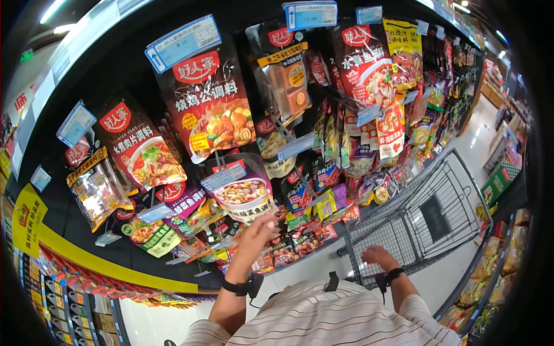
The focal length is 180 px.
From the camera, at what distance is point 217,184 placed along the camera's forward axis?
33.9 cm

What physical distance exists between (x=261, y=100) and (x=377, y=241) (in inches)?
39.98

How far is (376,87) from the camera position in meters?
0.364

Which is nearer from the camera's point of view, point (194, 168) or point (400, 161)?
point (194, 168)

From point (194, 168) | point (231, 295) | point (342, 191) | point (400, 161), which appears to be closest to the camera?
point (231, 295)

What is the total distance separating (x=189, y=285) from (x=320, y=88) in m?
0.980

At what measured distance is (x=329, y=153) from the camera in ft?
2.013

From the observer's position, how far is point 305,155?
2.396ft

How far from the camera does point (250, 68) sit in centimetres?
36.6

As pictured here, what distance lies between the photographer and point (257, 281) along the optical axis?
0.380 meters

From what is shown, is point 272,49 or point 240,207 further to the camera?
point 240,207

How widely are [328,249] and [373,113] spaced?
1.254m

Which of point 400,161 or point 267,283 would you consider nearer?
point 400,161

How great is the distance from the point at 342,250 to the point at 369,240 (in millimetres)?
325

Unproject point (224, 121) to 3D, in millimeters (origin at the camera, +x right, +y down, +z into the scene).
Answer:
(-86, -101, 342)

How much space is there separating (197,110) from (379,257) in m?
0.673

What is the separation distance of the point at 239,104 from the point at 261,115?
164mm

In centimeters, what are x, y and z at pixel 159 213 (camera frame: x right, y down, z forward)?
(-22.6, 8.9, 31.8)

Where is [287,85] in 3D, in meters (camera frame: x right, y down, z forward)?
(0.043, -0.179, 0.339)

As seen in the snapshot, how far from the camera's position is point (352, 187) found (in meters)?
0.989

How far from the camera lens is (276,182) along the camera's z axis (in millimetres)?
684

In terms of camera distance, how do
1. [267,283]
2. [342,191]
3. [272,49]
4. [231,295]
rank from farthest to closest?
[267,283] → [342,191] → [231,295] → [272,49]

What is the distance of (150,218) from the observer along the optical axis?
319 millimetres
